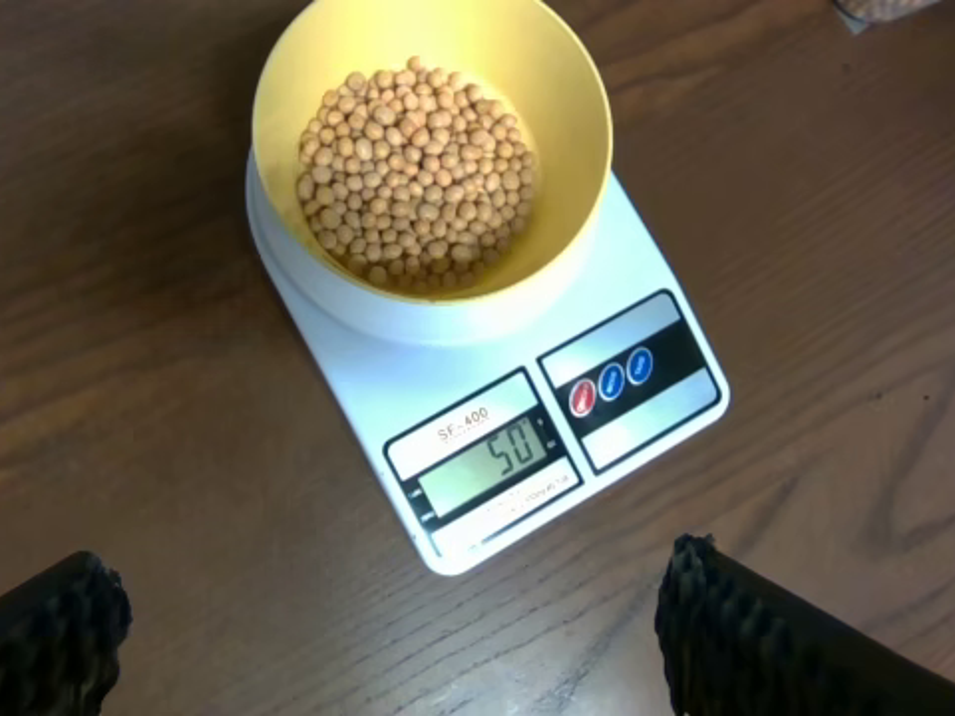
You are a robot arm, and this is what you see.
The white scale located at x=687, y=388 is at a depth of twenty-seven centimetres.
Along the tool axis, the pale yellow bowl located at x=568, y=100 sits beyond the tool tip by eighteen centimetres.
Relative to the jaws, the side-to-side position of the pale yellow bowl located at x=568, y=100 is six centimetres right.
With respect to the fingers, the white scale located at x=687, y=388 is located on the right.
